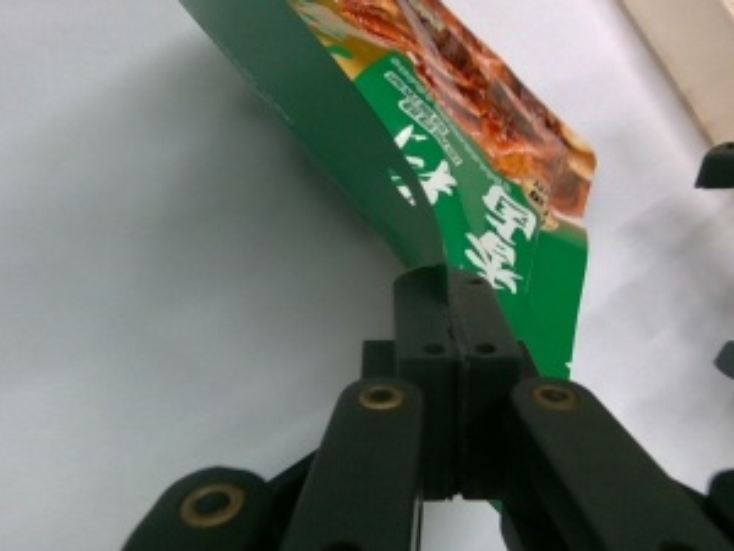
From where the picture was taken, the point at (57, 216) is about 146 mm away.
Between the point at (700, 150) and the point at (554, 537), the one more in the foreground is the point at (554, 537).
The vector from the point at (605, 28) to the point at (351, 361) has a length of 277 mm.
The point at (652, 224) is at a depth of 272 mm.
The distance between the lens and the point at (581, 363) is 215 mm.
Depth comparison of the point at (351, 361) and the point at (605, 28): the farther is the point at (605, 28).
